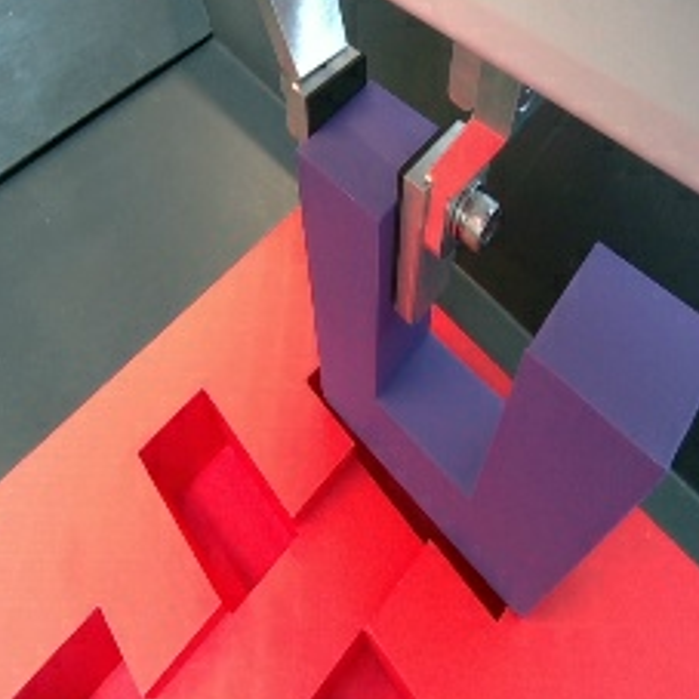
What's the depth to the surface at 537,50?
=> Roughly 0.071 m.
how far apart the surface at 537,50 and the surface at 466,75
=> Roughly 0.042 m.
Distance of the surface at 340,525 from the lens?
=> Roughly 0.193 m.
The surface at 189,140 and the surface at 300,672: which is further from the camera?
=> The surface at 189,140.
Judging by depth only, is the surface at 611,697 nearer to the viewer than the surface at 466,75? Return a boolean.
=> False
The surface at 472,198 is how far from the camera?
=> Roughly 0.112 m.
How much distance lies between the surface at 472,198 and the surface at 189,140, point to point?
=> Roughly 0.301 m.
